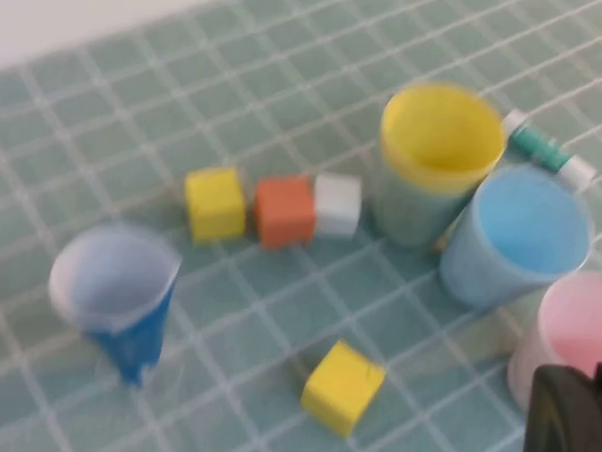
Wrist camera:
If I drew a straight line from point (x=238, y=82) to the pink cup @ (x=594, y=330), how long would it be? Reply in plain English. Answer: The pink cup @ (x=594, y=330) lies at a distance from point (x=238, y=82) of about 13 in.
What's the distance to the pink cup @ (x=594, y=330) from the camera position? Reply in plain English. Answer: The camera sees the pink cup @ (x=594, y=330) at a depth of 17 in.
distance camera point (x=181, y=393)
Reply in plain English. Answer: The scene depth at point (x=181, y=393) is 17 in.
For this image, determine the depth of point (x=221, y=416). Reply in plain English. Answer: The distance between the camera and point (x=221, y=416) comes out to 17 in.
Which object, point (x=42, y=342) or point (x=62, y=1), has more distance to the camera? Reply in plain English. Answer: Between point (x=62, y=1) and point (x=42, y=342), the one that lies farther from the camera is point (x=62, y=1).
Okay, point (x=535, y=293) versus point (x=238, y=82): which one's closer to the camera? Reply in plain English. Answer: In this photo, of point (x=535, y=293) and point (x=238, y=82), the one closer to the camera is point (x=535, y=293).
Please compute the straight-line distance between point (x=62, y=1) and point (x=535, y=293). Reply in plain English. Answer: Point (x=62, y=1) and point (x=535, y=293) are 17 in apart.
